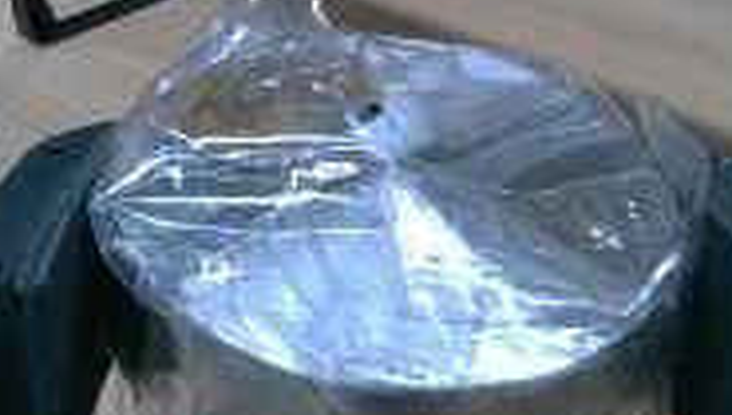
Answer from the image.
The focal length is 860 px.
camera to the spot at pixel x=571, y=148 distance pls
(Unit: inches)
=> Looks like 2.9 inches.
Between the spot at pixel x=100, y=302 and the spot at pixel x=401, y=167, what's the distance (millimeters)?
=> About 35 millimeters.
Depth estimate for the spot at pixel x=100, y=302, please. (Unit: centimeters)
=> I'd estimate 8.3 centimeters.
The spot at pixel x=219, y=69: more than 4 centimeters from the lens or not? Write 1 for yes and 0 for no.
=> 1
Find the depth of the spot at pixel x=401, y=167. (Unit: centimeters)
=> 6.7 centimeters from the camera.
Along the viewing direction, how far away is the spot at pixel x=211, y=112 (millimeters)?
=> Roughly 71 millimeters.
